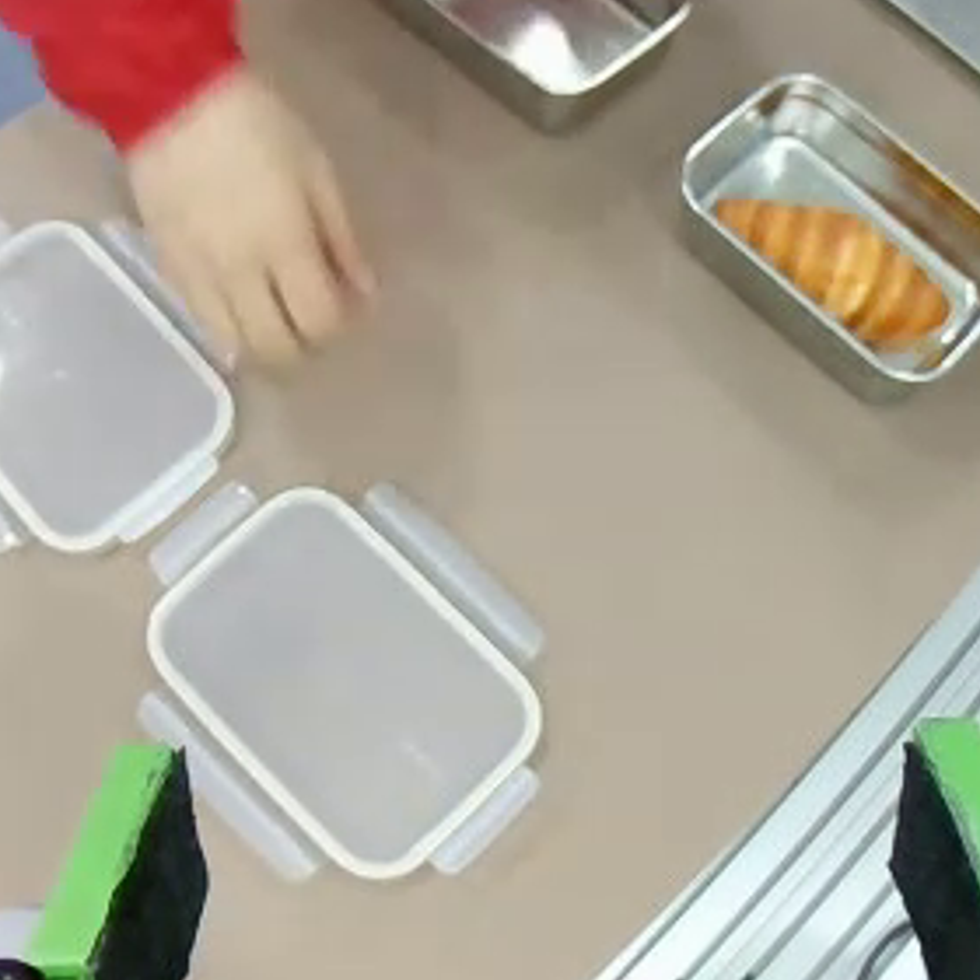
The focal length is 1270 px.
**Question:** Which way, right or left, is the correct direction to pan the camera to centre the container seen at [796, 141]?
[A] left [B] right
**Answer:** B

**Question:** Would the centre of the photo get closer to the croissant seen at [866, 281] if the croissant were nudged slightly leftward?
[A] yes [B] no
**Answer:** A

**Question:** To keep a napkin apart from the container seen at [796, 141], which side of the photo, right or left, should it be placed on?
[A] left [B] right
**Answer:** A

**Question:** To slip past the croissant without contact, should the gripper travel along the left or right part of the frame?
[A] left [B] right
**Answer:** A

